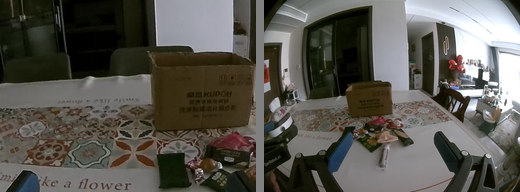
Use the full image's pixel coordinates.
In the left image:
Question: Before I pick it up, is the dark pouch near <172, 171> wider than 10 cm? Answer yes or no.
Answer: No.

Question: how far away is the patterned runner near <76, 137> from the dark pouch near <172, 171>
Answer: 24.7 cm.

